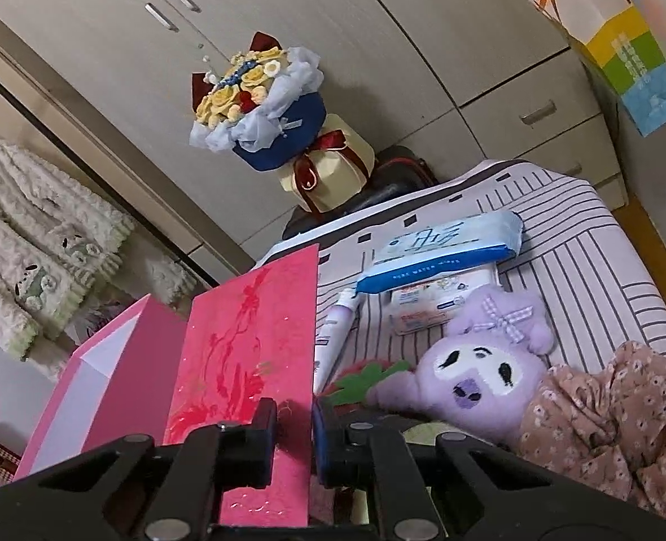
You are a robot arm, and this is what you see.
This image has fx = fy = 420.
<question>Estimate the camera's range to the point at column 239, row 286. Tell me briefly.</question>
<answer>The depth is 20.8 centimeters.</answer>
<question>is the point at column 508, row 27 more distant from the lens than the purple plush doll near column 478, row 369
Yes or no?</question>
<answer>yes</answer>
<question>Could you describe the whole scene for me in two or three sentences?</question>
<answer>A black gripper reaches in from the bottom of a tilted view, in front of a bright pink box and panel. Beyond it, a purple plush toy, a white tube, a blue and white packet and some floral fabric lie on a striped cover. Pale cabinets with drawers stand in the background, along with a bouquet in blue wrapping and a cream box tied with a dark red ribbon.</answer>
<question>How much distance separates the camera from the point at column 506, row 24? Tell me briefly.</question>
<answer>The point at column 506, row 24 sits about 77.3 centimeters away.</answer>
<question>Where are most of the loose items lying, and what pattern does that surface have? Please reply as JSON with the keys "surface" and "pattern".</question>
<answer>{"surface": "fabric-covered surface, like a bed", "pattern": "dark stripes on a light background"}</answer>
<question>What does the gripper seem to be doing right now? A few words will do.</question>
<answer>Handling a pink box's lid or flap</answer>
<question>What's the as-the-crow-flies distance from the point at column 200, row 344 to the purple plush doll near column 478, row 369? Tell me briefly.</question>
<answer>Best guess: 14.2 centimeters.</answer>
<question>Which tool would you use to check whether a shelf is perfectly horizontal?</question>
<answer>A spirit level</answer>
